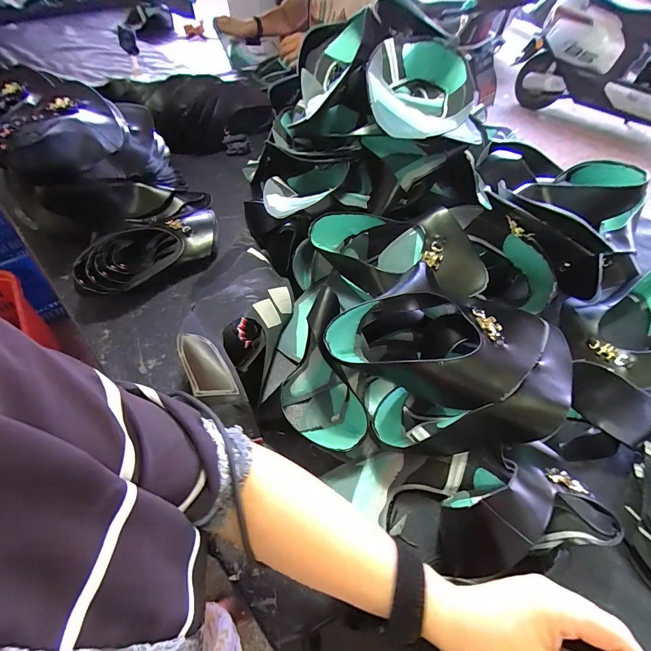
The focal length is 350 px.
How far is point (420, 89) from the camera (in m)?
0.524
